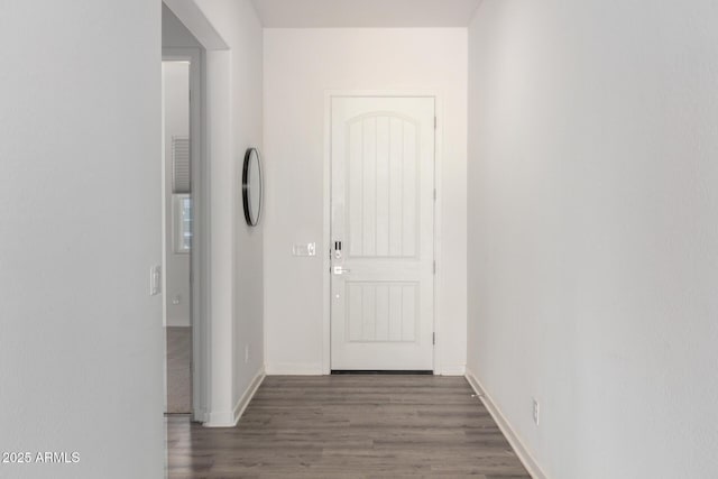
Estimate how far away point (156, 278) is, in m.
2.121
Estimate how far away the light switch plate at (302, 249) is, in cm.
463.7
